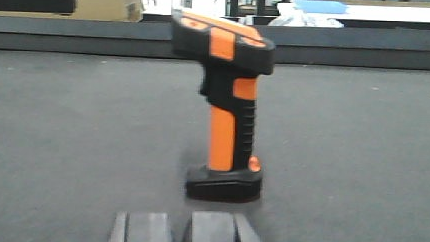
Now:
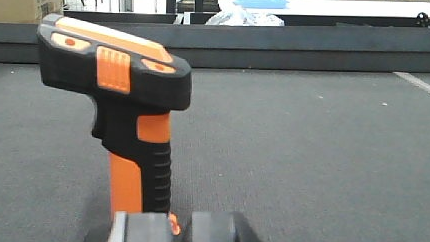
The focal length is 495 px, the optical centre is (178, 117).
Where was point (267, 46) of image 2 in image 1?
[328, 44]
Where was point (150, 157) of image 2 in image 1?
[241, 110]
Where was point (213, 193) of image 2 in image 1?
[281, 153]
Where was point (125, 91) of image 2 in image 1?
[229, 59]
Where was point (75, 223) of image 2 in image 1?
[175, 167]
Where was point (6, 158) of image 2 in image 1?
[114, 123]
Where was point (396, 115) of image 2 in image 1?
out of view
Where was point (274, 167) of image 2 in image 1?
[332, 138]
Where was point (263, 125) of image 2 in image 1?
[323, 108]
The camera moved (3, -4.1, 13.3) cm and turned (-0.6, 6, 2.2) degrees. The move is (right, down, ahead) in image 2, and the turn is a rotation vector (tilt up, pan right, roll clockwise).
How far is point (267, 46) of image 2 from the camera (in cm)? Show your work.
In image 1: (328, 44)
Lens distortion: small
Without the rotation = (328, 44) rotated by (0.6, -6, -2.2) degrees = (270, 36)
Disparity in y = 36 - 46 = -10 px
Pixels from centre = 36 - 117 = -81 px
Depth = (focal length · move down - pixels from centre · move ahead) / disparity = (495 · (-4.1) - (-81) · 13.3) / (-10) = (-2029.5 - (-1077.3)) / (-10) = -952.2 / (-10) = 95.2 cm
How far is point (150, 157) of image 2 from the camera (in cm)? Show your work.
In image 1: (241, 110)
Lens distortion: small
Without the rotation = (241, 110) rotated by (0.6, -6, -2.2) degrees = (188, 103)
Disparity in y = 103 - 157 = -54 px
Pixels from centre = 103 - 117 = -14 px
Depth = (focal length · move down - pixels from centre · move ahead) / disparity = (495 · (-4.1) - (-14) · 13.3) / (-54) = (-2029.5 - (-186.2)) / (-54) = -1843.3 / (-54) = 34.1 cm
